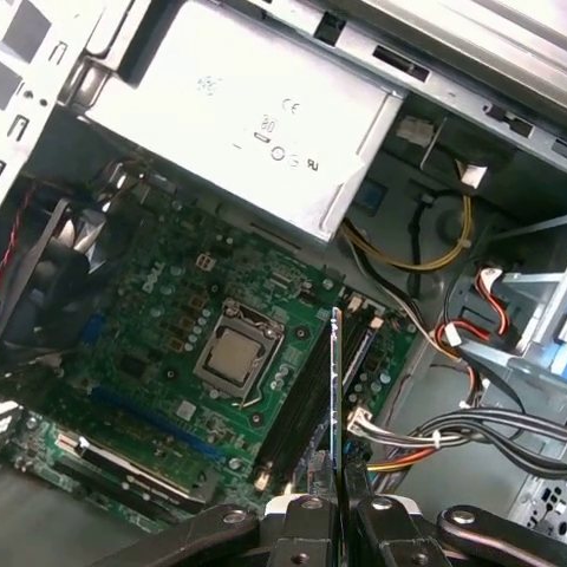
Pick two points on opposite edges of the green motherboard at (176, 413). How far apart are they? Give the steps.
Physical span: about 24.4 cm
Endpoints: (114, 513), (281, 247)
Span in the image = sqrt((281 - 114)^2 + (513 - 247)^2) = 314 px
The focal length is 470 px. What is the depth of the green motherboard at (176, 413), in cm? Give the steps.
Depth = focal length * physical span / span in the image = 470 * 24.4 / 314 = 36.5 cm
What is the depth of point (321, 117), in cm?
22.0
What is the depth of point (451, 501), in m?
0.382
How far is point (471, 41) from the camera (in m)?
0.208
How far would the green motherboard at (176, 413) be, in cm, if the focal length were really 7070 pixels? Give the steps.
Depth = focal length * physical span / span in the image = 7070 * 24.4 / 314 = 549.4 cm
